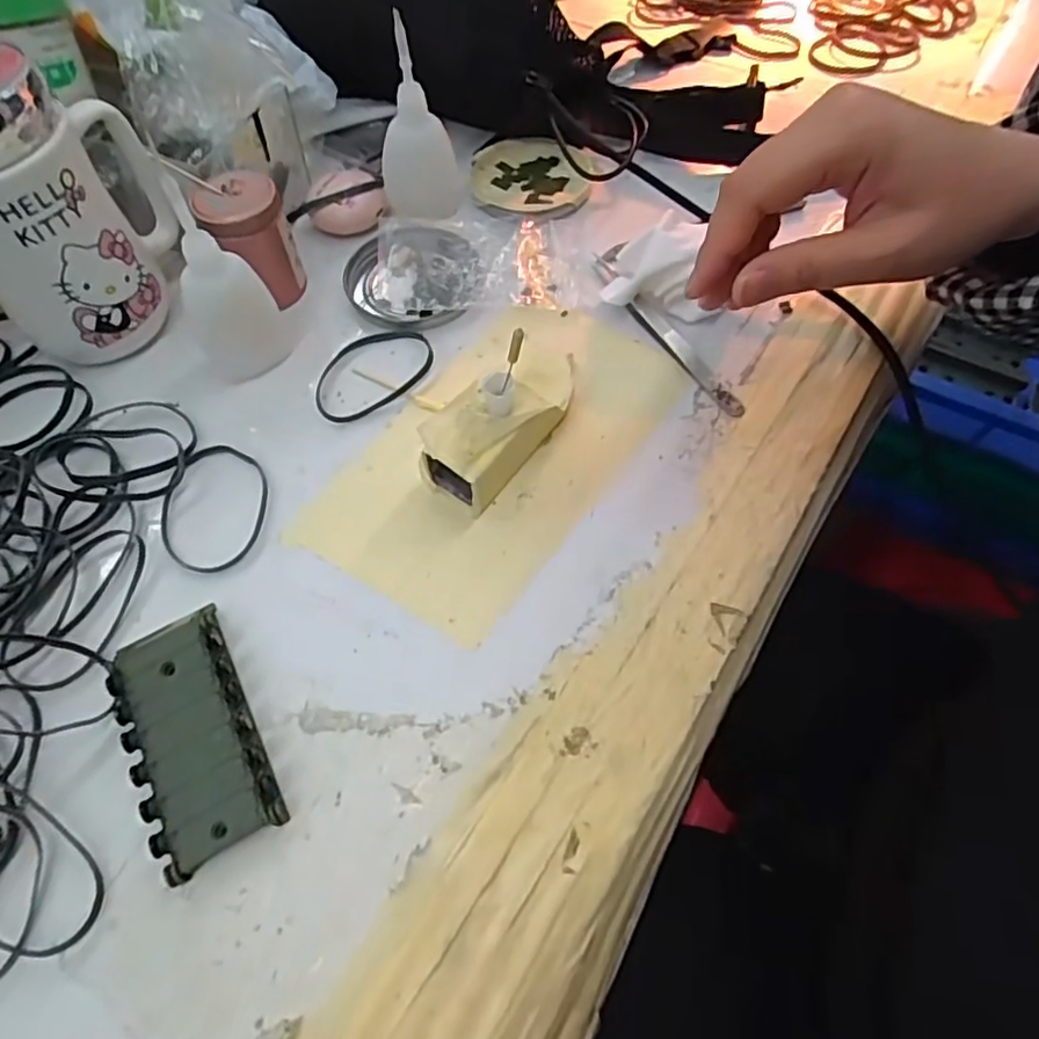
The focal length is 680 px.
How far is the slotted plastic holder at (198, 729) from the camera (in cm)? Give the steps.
Edges: (148, 635), (226, 851)
True span: about 8.9 cm
Apparent span = sqrt((226 - 148)^2 + (851 - 635)^2) = 230 px
Distance from the camera = focal length * true span / apparent span = 680 * 8.9 / 230 = 26.3 cm
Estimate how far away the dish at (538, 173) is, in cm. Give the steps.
Edges: (470, 184), (591, 184)
True span: about 8.0 cm
Apparent span = 591 - 470 = 121 px
Distance from the camera = focal length * true span / apparent span = 680 * 8.0 / 121 = 45.0 cm
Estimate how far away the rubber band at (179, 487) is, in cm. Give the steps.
Edges: (214, 444), (214, 576)
True span: about 6.3 cm
Apparent span = 576 - 444 = 132 px
Distance from the camera = focal length * true span / apparent span = 680 * 6.3 / 132 = 32.5 cm
